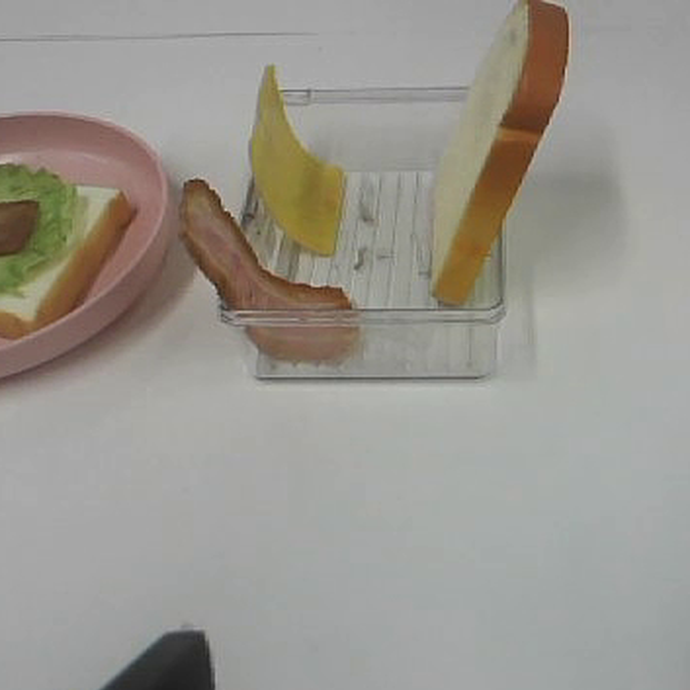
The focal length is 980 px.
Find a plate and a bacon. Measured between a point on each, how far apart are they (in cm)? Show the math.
Plate: pixel (88, 151), depth ≈ 57.9 cm
Bacon: pixel (219, 249), depth ≈ 43.9 cm
Difference across the image ≈ 13.7 cm
Depth difference = 57.9 - 43.9 = 14.0 cm
Straight-line distance = sqrt(difference across the image^2 + depth difference^2) = sqrt(13.7^2 + 14.0^2) = 19.6 cm
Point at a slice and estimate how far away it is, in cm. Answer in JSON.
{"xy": [518, 79], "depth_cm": 40.1}
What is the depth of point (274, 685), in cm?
37.4
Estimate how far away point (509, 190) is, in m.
0.436
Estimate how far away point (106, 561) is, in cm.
41.3
